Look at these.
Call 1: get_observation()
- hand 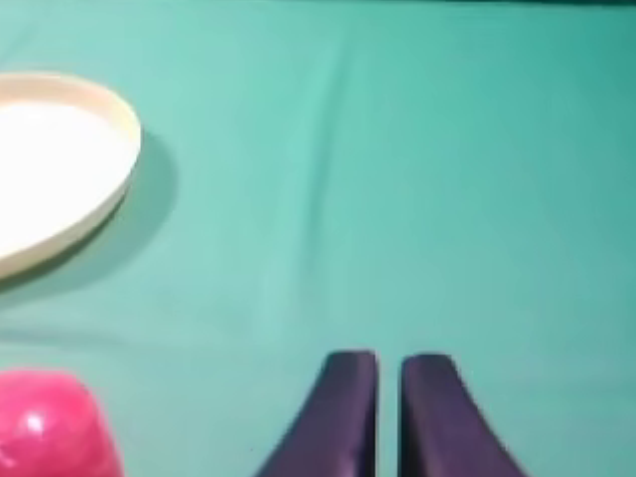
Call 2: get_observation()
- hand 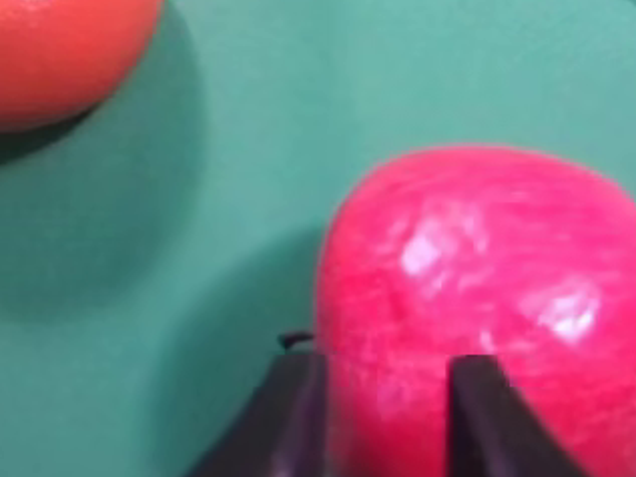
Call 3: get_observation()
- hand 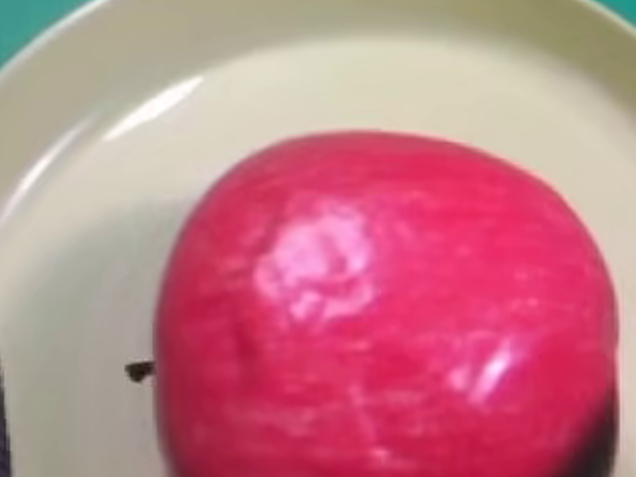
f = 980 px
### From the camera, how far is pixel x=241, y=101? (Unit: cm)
20.7 cm

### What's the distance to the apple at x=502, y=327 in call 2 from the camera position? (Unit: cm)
16.5 cm

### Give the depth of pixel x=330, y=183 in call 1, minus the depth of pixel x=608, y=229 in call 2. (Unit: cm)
38.0 cm

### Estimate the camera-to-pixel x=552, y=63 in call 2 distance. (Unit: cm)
25.2 cm

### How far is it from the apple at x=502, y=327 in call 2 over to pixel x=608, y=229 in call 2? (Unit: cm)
2.8 cm

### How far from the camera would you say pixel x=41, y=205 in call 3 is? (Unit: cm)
19.5 cm

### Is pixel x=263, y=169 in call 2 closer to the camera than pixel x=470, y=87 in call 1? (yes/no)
yes

